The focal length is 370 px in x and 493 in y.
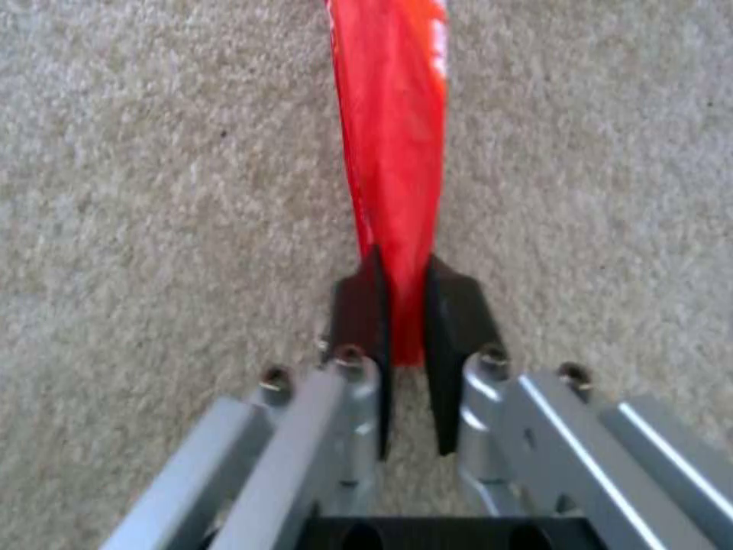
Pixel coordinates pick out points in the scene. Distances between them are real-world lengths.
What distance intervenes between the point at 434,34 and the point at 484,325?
0.251ft

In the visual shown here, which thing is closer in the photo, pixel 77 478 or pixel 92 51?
pixel 77 478

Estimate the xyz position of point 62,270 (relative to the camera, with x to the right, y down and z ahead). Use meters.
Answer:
(-0.101, -0.001, 0.124)

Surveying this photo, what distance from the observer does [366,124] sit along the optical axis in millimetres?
122

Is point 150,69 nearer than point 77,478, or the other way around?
point 77,478

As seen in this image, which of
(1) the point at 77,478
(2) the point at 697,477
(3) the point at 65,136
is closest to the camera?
(2) the point at 697,477

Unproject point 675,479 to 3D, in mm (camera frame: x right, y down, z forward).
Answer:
(50, 25, 60)

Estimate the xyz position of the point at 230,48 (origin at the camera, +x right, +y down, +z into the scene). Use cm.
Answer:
(-5.8, -7.2, 15.9)

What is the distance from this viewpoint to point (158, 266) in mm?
128

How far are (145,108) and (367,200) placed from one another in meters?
0.095

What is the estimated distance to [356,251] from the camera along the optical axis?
139 millimetres

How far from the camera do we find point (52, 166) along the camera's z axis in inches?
5.26

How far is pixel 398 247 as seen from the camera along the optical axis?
11.6cm

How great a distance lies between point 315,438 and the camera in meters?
0.063

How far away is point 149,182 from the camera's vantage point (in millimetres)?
137

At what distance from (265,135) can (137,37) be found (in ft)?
0.211

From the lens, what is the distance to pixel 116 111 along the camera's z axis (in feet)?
0.470

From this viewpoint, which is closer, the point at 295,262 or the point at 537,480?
the point at 537,480

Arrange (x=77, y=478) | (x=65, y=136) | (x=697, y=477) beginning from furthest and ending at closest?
(x=65, y=136)
(x=77, y=478)
(x=697, y=477)

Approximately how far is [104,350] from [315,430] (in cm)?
9.1

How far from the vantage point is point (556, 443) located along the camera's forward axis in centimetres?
6.4

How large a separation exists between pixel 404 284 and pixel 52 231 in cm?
12.1

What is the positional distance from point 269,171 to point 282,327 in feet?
0.156
